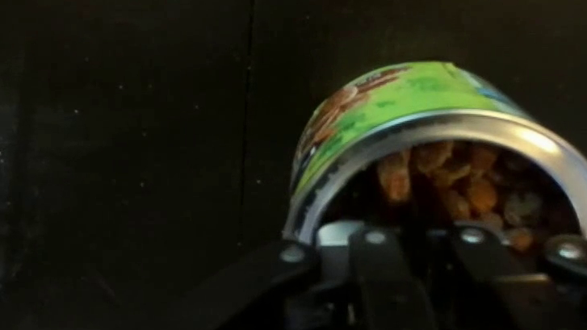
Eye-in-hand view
- Can you tell if the can at pixel [412, 90] is more than 40 cm away from the camera? Yes or no?
- no
- Can you tell if the point at [136, 81] is more than 40 cm away from the camera? Yes or no?
- no
- Can you tell if the point at [99, 42] is more than 9 cm away from the camera? Yes or no?
- yes
- Can you tell if the point at [513, 65] is more than 10 cm away from the camera? Yes or no?
- yes
- Can you tell if the point at [143, 2] is more than 40 cm away from the camera? Yes or no?
- no
